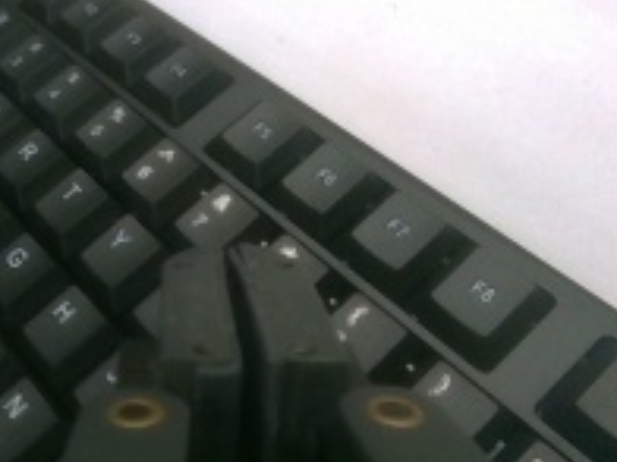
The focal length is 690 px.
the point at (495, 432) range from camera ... 11.8 cm
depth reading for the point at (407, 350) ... 12.6 cm
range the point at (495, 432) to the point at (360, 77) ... 10.3 cm
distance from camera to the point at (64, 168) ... 15.0 cm
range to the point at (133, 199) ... 14.5 cm
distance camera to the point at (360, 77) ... 18.8 cm
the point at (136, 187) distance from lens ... 14.4 cm
